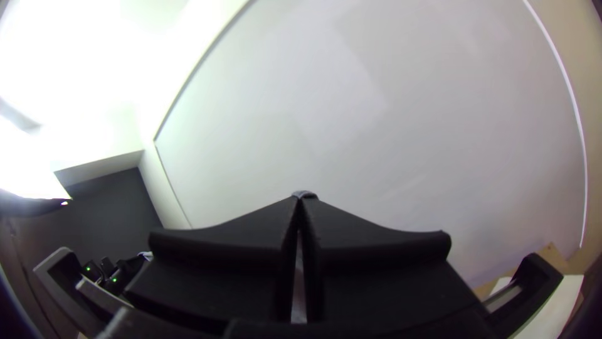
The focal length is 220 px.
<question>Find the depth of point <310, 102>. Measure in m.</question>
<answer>Approximately 0.652 m.</answer>
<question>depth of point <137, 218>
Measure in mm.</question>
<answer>I'd say 1314 mm.</answer>
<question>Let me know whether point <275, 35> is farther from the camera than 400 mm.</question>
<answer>yes</answer>
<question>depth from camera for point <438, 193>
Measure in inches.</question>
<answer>It's 19.7 in away.</answer>
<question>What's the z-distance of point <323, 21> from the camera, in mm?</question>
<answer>The depth is 585 mm.</answer>
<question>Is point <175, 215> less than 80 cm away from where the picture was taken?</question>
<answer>no</answer>
